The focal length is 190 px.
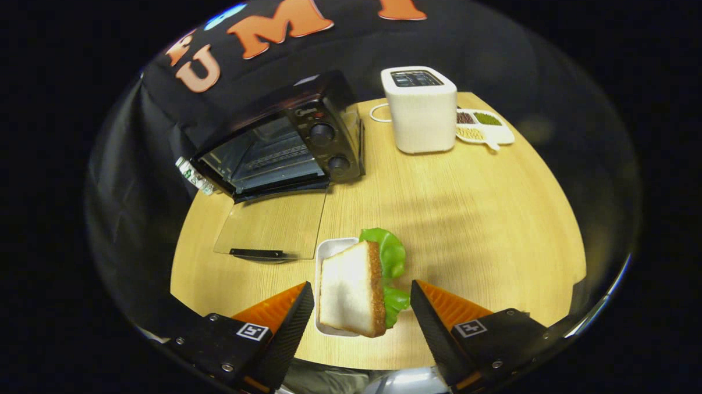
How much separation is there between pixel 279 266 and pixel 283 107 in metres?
0.31

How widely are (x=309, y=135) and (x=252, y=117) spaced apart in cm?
11.5

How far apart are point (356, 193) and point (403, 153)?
0.15m

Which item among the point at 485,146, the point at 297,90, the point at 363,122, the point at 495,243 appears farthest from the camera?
the point at 363,122

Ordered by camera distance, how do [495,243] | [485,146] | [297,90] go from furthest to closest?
[485,146], [297,90], [495,243]

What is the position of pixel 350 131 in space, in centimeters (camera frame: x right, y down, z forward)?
(-0.1, -13.0, 31.0)

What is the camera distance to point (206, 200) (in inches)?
23.00

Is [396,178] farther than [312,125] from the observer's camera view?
Yes

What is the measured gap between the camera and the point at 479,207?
0.26 metres

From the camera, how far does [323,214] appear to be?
1.163ft

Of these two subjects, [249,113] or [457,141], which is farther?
[457,141]

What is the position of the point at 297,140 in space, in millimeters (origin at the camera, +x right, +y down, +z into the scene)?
(-137, -165, 455)

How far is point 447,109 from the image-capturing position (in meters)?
0.27

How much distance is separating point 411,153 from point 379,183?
105 mm

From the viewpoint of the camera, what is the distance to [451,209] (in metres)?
0.27

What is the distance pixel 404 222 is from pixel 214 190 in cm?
61.2

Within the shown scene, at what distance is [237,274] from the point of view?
1.094ft

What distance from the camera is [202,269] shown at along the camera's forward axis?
38.7 centimetres

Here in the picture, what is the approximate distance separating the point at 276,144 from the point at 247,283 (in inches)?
15.72

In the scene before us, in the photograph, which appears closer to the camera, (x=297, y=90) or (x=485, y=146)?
(x=297, y=90)

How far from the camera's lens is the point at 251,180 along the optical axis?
42.3 cm

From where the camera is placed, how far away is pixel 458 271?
8.33 inches

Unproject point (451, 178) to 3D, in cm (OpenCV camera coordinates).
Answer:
(18.2, -4.2, 31.0)
